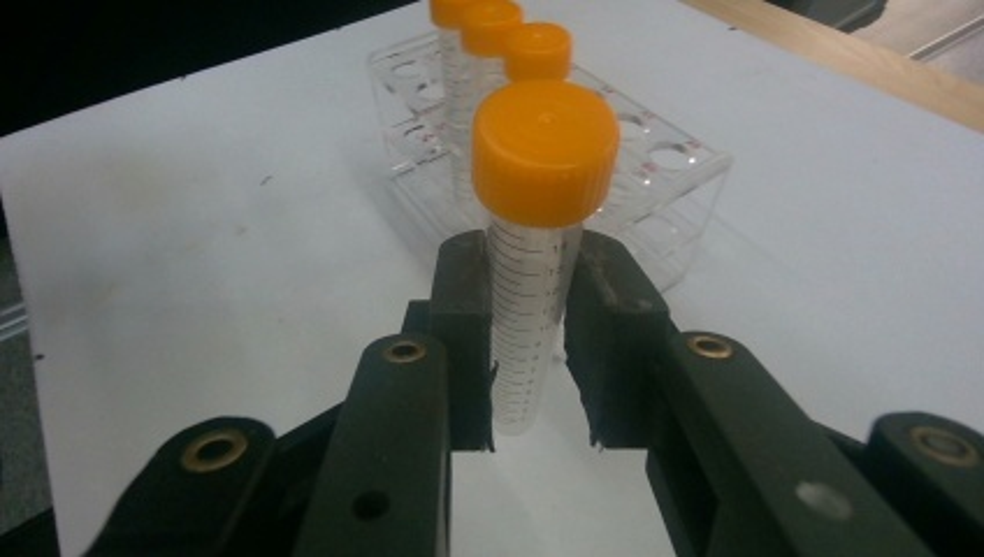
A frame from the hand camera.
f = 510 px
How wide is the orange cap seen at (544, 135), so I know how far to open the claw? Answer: A gripper closing on the orange cap seen at (544, 135) needs an opening of about 1.8 centimetres.
